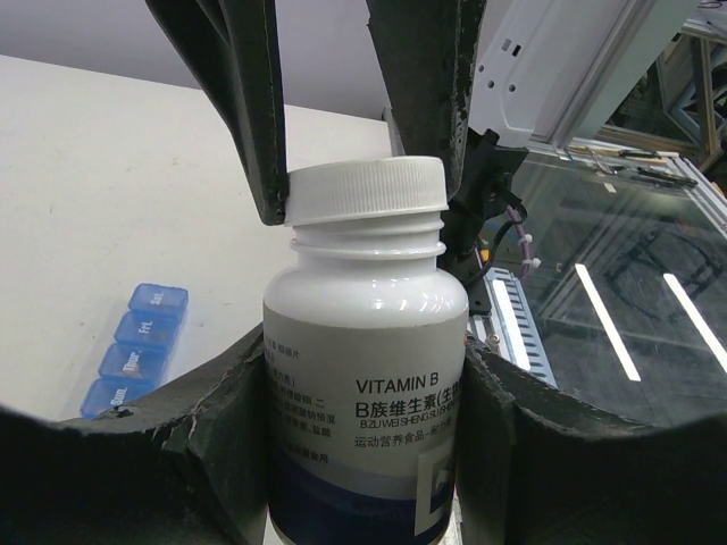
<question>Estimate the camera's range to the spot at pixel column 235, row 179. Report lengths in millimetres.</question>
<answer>501mm</answer>
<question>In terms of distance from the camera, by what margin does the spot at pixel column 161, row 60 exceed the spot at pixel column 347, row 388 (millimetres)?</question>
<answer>538mm</answer>
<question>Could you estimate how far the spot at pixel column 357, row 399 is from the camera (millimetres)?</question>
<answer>90mm</answer>
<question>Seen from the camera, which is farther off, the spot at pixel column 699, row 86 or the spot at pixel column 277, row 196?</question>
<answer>The spot at pixel column 699, row 86</answer>
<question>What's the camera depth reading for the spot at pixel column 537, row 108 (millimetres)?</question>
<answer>366mm</answer>
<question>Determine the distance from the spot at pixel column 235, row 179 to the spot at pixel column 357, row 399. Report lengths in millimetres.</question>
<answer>455mm</answer>
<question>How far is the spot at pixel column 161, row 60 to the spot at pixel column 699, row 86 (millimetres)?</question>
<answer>2616mm</answer>
